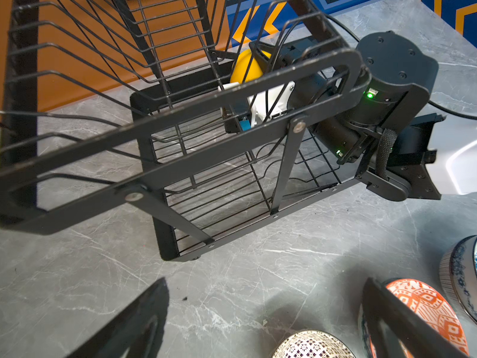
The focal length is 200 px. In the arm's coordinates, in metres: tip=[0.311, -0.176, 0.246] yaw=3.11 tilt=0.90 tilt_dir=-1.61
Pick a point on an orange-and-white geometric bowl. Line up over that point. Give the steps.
Orange-and-white geometric bowl: pixel (427, 309)
Spot straight below the gripper: (263, 279)
Gap right in the picture ≈ 0.209 m
Gap up in the picture ≈ -0.034 m
Picture right, in the arm's axes = (cos(yaw), sin(yaw)) = (cos(3.11), sin(3.11)) = (-1.000, 0.032)
Picture up, in the arm's axes = (-sin(yaw), cos(yaw)) = (-0.032, -1.000)
Move = gap right × picture right + gap up × picture up = 0.209 × (-1.000, 0.032) + (-0.034) × (-0.032, -1.000) = (-0.208, 0.041) m
Target = tip + move = (0.311, -0.176) + (-0.208, 0.041) = (0.103, -0.135) m
Length of the move = √((-0.208)² + 0.041²) = 0.212 m
Lined up already (within 0.02 m)? 0.212 ≥ 0.02, so no
